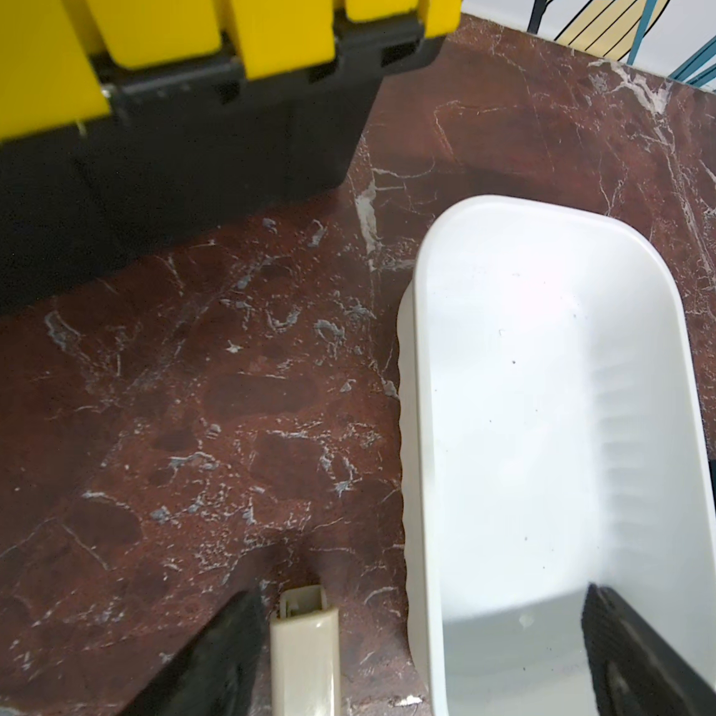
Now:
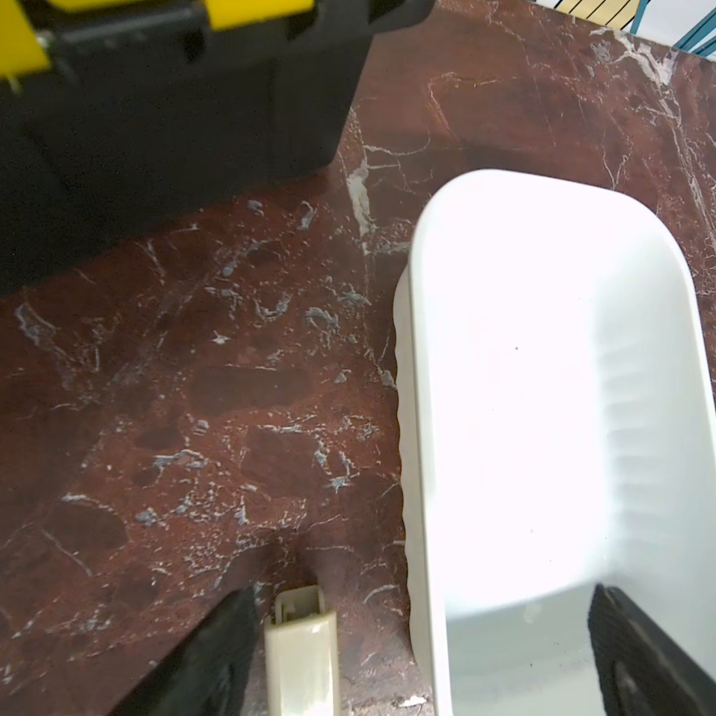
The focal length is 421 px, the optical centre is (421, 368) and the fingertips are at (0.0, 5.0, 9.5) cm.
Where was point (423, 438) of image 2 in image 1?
[424, 445]
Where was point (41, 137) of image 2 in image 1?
[87, 166]
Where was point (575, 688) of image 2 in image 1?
[567, 692]
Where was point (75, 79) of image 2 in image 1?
[129, 122]
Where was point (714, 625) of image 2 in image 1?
[701, 631]
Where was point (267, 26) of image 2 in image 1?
[293, 75]
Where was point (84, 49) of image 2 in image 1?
[140, 99]
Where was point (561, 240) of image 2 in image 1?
[558, 261]
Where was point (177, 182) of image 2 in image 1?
[199, 203]
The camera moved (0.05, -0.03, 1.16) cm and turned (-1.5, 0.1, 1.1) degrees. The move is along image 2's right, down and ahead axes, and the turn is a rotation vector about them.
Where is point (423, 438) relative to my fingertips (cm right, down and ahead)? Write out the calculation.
Same point in image 1: (424, 445)
Lens distortion: small
Corrected for the turn = (424, 445) rotated by (1.5, -0.1, -1.1) degrees = (425, 434)
Disparity in y = 434 − 438 = -4 px, too small to triangulate
Depth ≈ 15.9 cm
Right of the camera = (x − centre x) × depth ÷ focal length = (423 − 421) × 15.9 ÷ 421 = 0.1 cm
Down from the camera = (y − centre y) × depth ÷ focal length = (438 − 368) × 15.9 ÷ 421 = 2.6 cm
Offset = (right, down, depth) − fingertips = (0.1, 2.6, 15.9) − (0.0, 5.0, 9.5) = (0.1, -2.4, 6.4) cm
Between the fingers? no
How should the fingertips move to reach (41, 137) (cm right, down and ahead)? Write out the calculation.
Same point in image 1: (87, 166)
Lens distortion: small
Corrected for the turn = (87, 166) rotated by (1.5, -0.1, -1.1) degrees = (78, 159)
Disparity in x = 78 − 41 = 37 px
Pixels from centre = 78 − 421 = -343 px
Depth = (focal length × move right − pixels from centre × move ahead) ÷ disparity = (421 × 0.05 − (-343) × 1.16) ÷ 37 = (21.05 − (-397.88)) ÷ 37 = 418.93 ÷ 37 = 11.3 cm
Right of the camera ≈ -10.2 cm
Down from the camera ≈ -5.8 cm
Offset = (right, down, depth) − fingertips = (-10.2, -5.8, 11.3) − (0.0, 5.0, 9.5) = (-10.2, -10.8, 1.8) cm
Between the fingers? no
